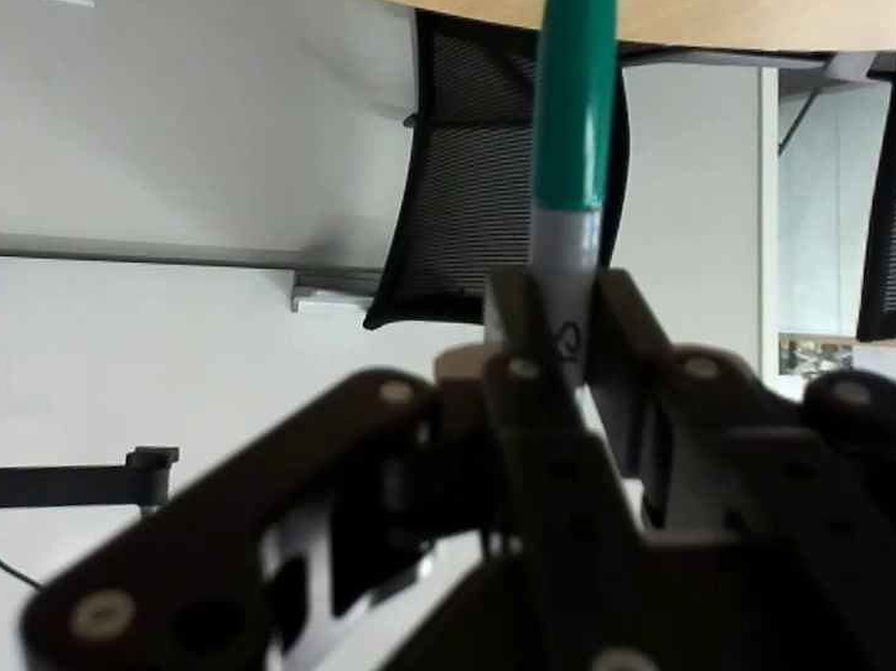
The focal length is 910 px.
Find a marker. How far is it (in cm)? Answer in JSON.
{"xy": [574, 93], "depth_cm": 15.4}
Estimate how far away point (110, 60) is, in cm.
129.6
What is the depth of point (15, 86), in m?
1.233
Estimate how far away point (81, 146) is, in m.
1.277
